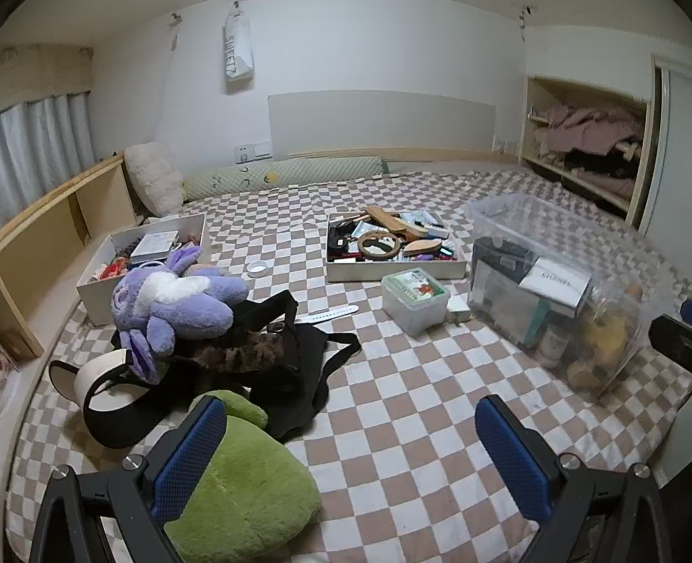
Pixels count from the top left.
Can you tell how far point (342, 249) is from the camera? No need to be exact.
68 centimeters

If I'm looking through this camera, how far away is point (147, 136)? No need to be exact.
104 centimeters

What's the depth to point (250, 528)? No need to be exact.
18 centimeters

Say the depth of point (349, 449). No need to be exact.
33 centimeters

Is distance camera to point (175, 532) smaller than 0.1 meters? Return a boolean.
false

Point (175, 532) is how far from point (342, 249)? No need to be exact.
61 centimeters

